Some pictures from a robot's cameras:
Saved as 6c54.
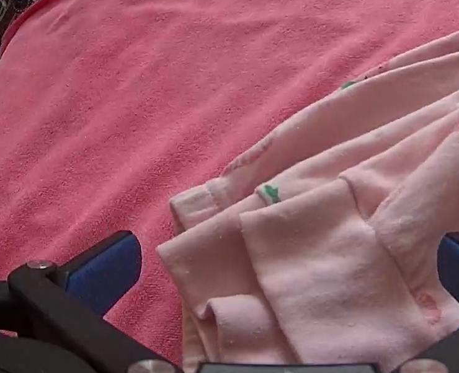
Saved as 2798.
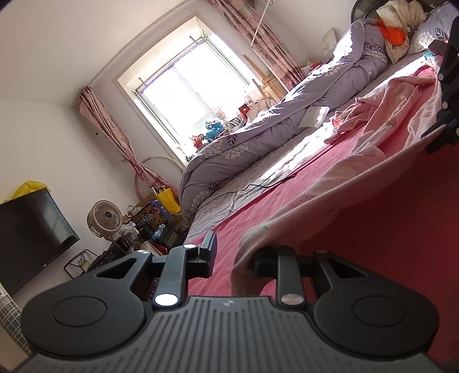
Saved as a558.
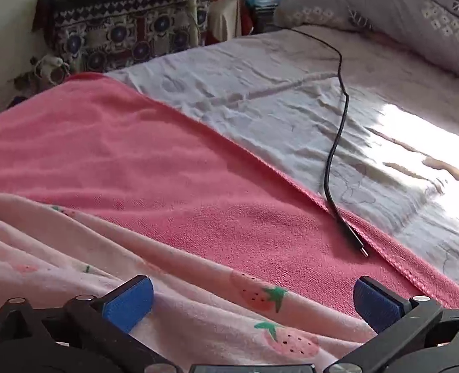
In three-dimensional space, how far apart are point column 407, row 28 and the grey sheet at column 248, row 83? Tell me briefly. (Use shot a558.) About 446 millimetres.
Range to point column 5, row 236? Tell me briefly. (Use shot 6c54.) Close to 240 millimetres.
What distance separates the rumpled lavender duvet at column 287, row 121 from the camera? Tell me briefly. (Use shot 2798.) Somewhere near 1070 millimetres.
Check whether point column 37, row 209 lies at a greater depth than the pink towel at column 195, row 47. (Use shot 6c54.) No.
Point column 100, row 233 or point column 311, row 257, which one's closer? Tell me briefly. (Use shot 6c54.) Going with point column 311, row 257.
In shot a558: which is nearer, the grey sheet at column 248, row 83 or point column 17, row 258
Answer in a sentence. Point column 17, row 258 is closer to the camera.
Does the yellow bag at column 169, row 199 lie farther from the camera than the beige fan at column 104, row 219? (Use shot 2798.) Yes.
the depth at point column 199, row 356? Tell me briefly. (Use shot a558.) Approximately 135 millimetres.
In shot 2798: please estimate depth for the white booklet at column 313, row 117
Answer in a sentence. It's 950 millimetres away.
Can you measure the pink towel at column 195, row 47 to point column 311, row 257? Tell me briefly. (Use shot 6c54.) Looks like 177 millimetres.
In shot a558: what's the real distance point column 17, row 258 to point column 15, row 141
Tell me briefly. Somewhere around 194 millimetres.
